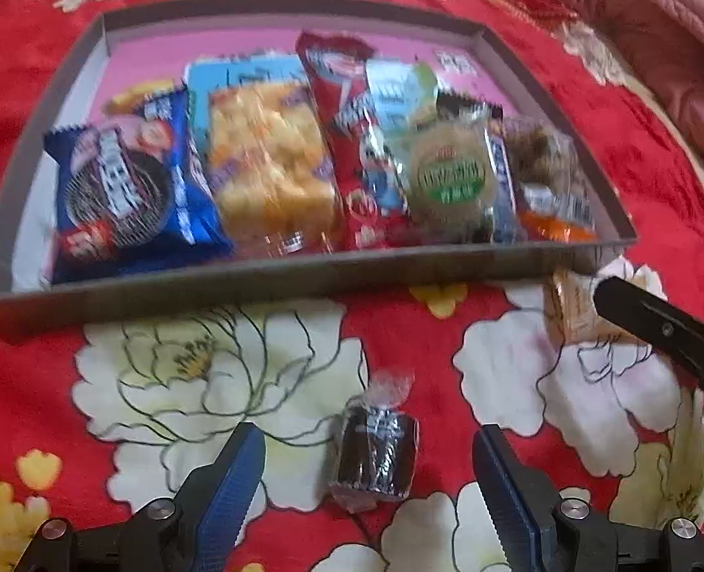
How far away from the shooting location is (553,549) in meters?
0.059

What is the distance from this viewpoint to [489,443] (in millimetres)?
98

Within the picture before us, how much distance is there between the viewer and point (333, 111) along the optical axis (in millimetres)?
152

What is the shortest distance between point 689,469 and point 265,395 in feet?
0.745

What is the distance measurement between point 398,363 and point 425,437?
3.0cm

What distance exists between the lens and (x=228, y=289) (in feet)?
0.416

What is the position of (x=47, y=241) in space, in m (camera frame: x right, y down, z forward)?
(-0.138, -0.024, 0.139)

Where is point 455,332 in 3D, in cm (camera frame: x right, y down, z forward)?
(4.3, 1.9, 16.0)

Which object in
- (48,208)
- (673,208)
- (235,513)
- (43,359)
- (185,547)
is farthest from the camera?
(673,208)

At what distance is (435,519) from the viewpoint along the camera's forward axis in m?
0.121

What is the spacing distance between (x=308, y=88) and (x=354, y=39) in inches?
1.40

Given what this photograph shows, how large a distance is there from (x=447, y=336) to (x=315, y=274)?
6.2 centimetres

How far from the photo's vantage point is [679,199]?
298 millimetres

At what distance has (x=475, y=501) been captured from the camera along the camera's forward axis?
12.6 centimetres

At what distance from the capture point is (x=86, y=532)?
0.202 ft

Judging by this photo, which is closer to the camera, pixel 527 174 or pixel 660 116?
pixel 527 174

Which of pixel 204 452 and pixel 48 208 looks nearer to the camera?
pixel 204 452
